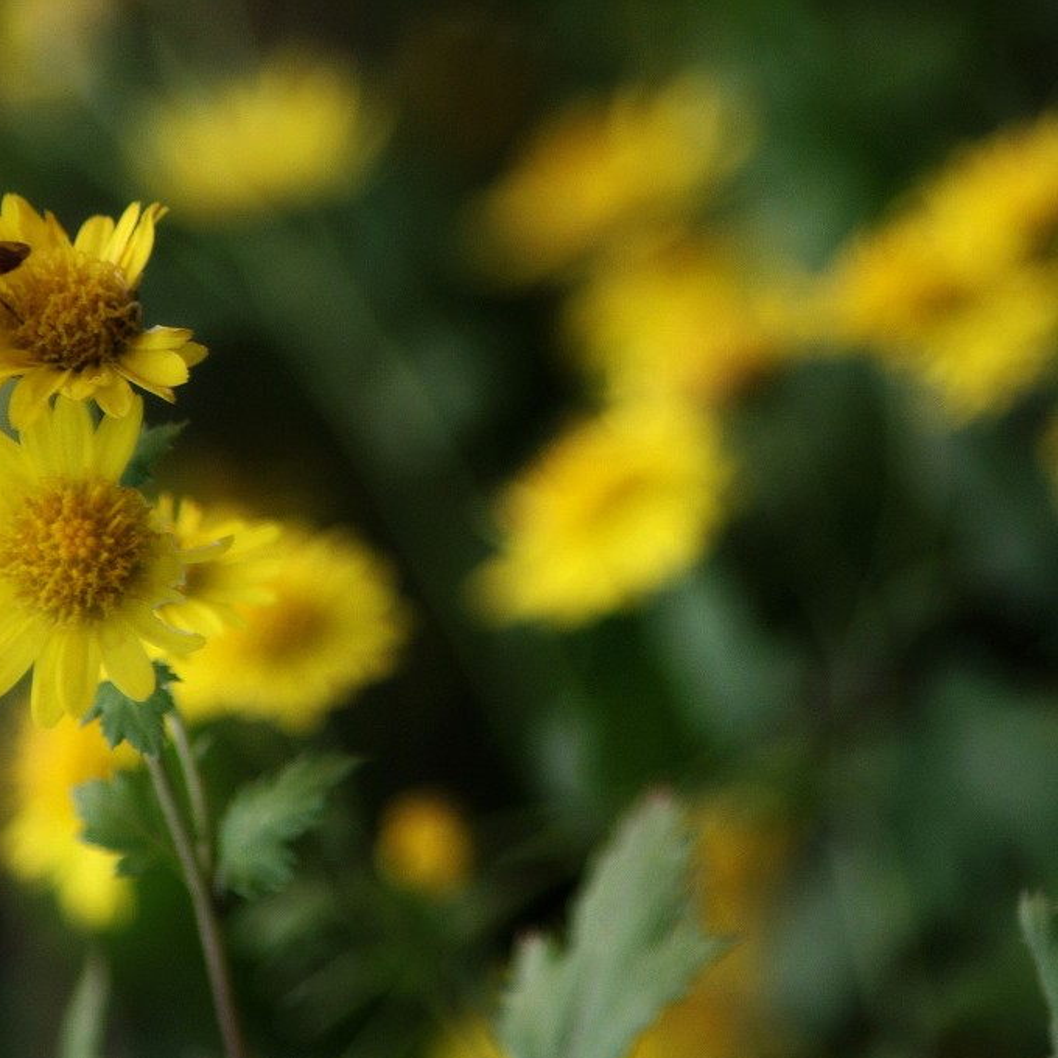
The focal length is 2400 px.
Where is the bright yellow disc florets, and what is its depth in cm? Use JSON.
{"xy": [78, 550], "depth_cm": 19.0}
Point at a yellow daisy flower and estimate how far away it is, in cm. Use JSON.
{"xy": [50, 564], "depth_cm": 18.9}
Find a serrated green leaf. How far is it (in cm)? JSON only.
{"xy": [592, 1004], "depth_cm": 22.2}
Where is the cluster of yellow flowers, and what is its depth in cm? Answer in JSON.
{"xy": [53, 495], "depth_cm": 18.9}
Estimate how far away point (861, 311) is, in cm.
31.0
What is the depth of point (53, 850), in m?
0.270
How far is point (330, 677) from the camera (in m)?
0.284
